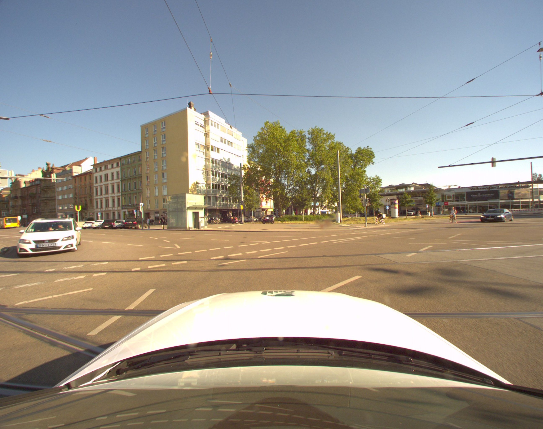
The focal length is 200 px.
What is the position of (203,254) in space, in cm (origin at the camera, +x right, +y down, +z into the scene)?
(-287, 163, 815)

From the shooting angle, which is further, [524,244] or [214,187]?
[214,187]

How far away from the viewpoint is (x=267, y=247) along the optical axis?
914 cm

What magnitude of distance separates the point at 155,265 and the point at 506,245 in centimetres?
1290

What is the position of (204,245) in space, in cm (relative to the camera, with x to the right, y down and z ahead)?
(-362, 163, 1045)

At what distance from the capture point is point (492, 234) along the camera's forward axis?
1101cm

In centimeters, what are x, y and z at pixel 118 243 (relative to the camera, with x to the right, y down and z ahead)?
(-990, 188, 1280)

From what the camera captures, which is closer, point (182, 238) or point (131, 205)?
point (182, 238)

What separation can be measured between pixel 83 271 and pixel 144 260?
5.38 ft

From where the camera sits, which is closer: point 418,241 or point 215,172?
point 418,241

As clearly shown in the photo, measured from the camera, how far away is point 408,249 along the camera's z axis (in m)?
7.82

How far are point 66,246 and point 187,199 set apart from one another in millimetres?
14202

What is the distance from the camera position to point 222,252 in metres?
8.42

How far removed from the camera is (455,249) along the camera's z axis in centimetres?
753

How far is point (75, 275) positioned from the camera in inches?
228

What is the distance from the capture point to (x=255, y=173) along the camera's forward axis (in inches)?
1519

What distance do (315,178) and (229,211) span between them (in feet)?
73.4

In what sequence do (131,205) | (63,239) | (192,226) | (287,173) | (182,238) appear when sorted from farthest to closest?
(131,205) → (287,173) → (192,226) → (182,238) → (63,239)

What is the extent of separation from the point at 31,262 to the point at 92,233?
16.3 metres

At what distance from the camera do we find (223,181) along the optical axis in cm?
4657

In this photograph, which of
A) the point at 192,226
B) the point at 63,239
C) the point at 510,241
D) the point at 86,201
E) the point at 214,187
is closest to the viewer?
the point at 510,241

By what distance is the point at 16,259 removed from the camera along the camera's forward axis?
351 inches

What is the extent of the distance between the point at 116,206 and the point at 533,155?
234 feet
